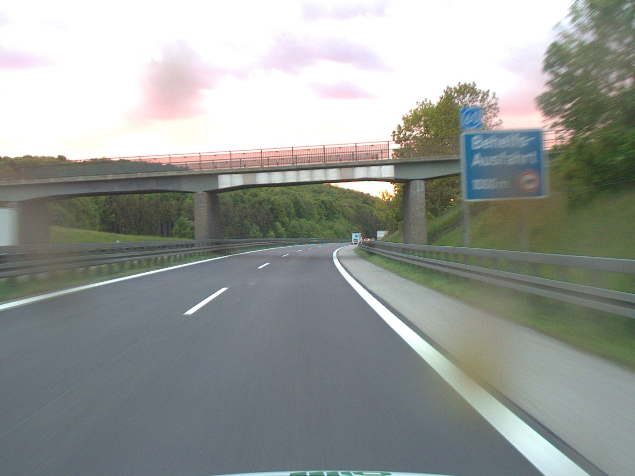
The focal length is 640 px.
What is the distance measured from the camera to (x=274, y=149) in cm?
4557

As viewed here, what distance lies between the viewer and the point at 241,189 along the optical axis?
50564 mm

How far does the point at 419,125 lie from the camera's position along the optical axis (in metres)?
75.7

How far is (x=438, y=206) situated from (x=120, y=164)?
34.0 m

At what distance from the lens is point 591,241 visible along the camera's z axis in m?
19.3

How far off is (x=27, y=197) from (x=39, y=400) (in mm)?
46434

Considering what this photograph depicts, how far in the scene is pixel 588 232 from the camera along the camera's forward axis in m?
20.7

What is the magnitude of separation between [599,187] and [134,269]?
63.2ft

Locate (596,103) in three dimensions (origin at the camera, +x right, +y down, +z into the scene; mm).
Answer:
(10553, -4855, 24406)

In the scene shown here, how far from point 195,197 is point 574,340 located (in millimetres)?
38921

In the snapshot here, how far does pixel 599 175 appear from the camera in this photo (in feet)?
84.0

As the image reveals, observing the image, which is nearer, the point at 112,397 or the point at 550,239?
the point at 112,397

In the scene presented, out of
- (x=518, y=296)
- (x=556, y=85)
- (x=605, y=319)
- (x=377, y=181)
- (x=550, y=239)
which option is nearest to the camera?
(x=605, y=319)

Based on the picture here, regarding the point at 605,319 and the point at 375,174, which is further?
the point at 375,174

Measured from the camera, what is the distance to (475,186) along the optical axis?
19.2 metres

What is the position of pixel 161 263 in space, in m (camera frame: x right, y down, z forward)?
(-7.91, 1.23, 32.36)

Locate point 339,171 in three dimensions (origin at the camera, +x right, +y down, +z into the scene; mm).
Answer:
(1588, -4457, 45370)

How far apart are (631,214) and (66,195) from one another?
130ft

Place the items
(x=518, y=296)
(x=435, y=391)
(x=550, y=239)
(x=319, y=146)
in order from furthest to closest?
(x=319, y=146) > (x=550, y=239) > (x=518, y=296) > (x=435, y=391)

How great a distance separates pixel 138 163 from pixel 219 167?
602 centimetres

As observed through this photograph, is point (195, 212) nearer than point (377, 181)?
Yes

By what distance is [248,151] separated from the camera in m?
45.7

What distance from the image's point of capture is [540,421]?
5539 mm
